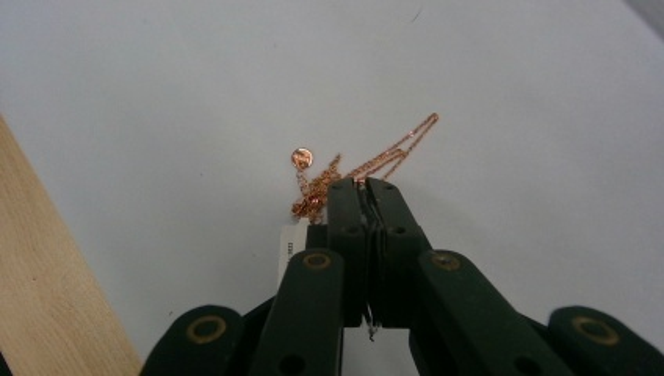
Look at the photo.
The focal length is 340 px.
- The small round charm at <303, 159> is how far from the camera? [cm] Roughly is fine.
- 12 centimeters
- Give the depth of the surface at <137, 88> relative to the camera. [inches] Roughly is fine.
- 5 inches
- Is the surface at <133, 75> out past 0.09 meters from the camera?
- yes
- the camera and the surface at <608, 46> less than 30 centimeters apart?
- yes
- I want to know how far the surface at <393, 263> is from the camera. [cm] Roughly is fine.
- 8 centimeters
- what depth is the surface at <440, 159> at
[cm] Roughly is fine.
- 12 centimeters
